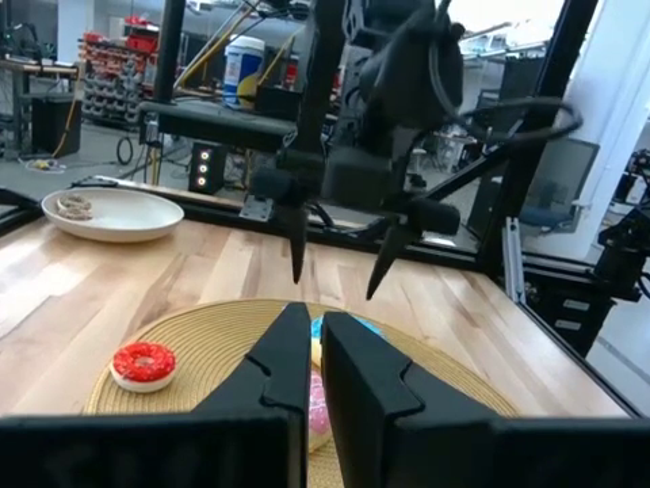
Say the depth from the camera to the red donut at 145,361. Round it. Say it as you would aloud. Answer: thirty-four centimetres
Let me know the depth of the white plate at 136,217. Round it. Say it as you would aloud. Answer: sixty-eight centimetres
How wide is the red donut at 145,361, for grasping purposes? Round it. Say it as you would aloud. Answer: five centimetres
